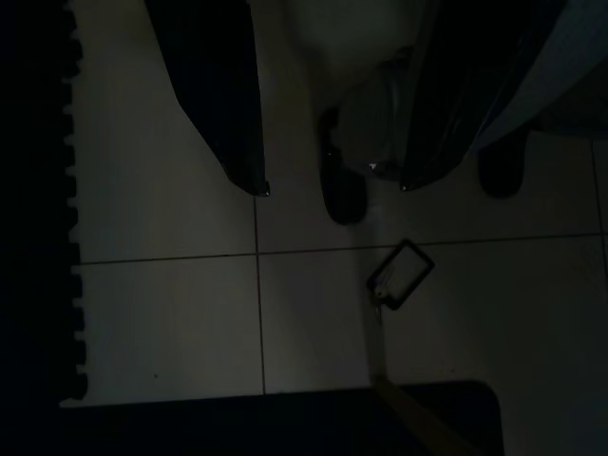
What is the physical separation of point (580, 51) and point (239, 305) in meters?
0.556

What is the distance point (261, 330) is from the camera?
2.026ft

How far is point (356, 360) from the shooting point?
2.007ft

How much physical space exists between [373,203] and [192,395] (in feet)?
1.418

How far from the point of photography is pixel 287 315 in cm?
61.8

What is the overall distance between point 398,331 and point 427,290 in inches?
3.25

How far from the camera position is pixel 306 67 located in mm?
627

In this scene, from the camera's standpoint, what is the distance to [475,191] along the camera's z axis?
0.627 m

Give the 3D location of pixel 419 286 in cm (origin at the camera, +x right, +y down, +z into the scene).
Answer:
(18.9, 8.6, 61.8)

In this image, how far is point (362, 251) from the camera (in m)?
0.622

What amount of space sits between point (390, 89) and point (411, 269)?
0.408m

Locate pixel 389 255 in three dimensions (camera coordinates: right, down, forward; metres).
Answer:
(0.141, 0.034, 0.621)

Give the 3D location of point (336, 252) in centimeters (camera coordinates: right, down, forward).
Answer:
(5.3, 3.0, 62.3)

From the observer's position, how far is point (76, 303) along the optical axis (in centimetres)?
61.2

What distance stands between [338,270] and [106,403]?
1.428 ft

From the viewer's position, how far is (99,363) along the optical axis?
612 mm

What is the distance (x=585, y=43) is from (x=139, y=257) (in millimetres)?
626

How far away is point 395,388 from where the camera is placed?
57.2 cm
